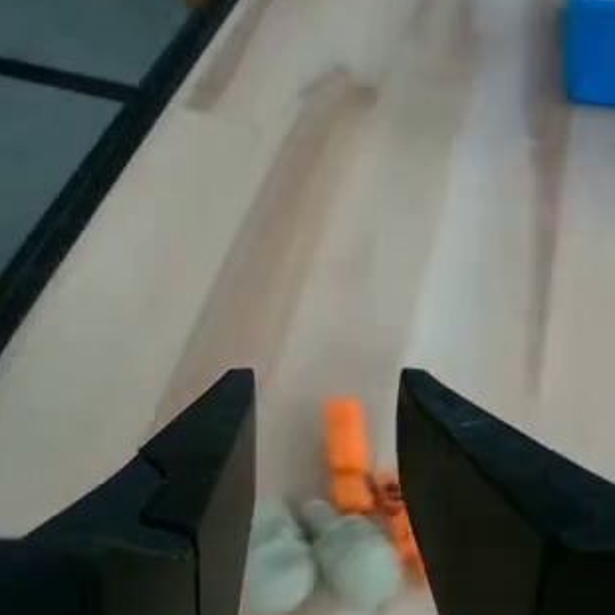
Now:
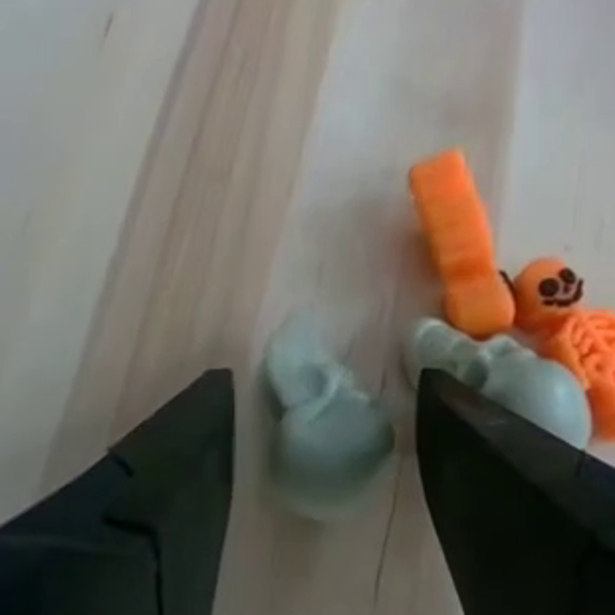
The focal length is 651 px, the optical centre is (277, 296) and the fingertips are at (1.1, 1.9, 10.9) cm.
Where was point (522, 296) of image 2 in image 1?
[377, 490]
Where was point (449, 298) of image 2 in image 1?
[333, 487]
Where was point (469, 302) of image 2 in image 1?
[344, 490]
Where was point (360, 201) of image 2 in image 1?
[295, 416]
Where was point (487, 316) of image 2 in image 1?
[352, 500]
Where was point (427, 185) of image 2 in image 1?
[334, 416]
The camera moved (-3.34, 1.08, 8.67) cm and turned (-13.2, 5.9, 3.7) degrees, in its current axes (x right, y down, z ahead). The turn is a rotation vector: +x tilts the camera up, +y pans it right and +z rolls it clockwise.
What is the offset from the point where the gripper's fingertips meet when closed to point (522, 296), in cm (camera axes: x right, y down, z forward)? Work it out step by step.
In image 1: (377, 490)
Lens distortion: small
Without the rotation = (377, 490) rotated by (13.2, -5.9, -3.7) degrees = (313, 329)
Disparity in x = 313 - 522 = -209 px
Pixels from centre = 313 - 277 = 36 px
Depth = (focal length × move right - pixels from centre × move ahead) / disparity = (651 × (-3.34) - 36 × 8.67) / (-209) = (-2174.34 - 312.12) / (-209) = -2486.46 / (-209) = 11.9 cm
Right of the camera = (x - centre x) × depth / focal length = (522 - 277) × 11.9 / 651 = 4.5 cm
Down from the camera = (y - centre y) × depth / focal length = (296 - 296) × 11.9 / 651 = 0.0 cm
From the fingertips = (right, down, depth) - fingertips = (4.5, 0.0, 11.9) - (1.1, 1.9, 10.9) = (3.4, -1.9, 1.0) cm
Between the fingers? no
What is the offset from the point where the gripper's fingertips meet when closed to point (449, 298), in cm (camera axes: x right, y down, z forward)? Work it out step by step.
In image 1: (333, 487)
Lens distortion: small
Without the rotation = (333, 487) rotated by (13.2, -5.9, -3.7) degrees = (272, 330)
Disparity in x = 272 - 449 = -177 px
Pixels from centre = 272 - 277 = -5 px
Depth = (focal length × move right - pixels from centre × move ahead) / disparity = (651 × (-3.34) - (-5) × 8.67) / (-177) = (-2174.34 - (-43.35)) / (-177) = -2130.99 / (-177) = 12.0 cm
Right of the camera = (x - centre x) × depth / focal length = (449 - 277) × 12.0 / 651 = 3.2 cm
Down from the camera = (y - centre y) × depth / focal length = (298 - 296) × 12.0 / 651 = 0.0 cm
From the fingertips = (right, down, depth) - fingertips = (3.2, 0.0, 12.0) - (1.1, 1.9, 10.9) = (2.1, -1.9, 1.1) cm
Between the fingers? no
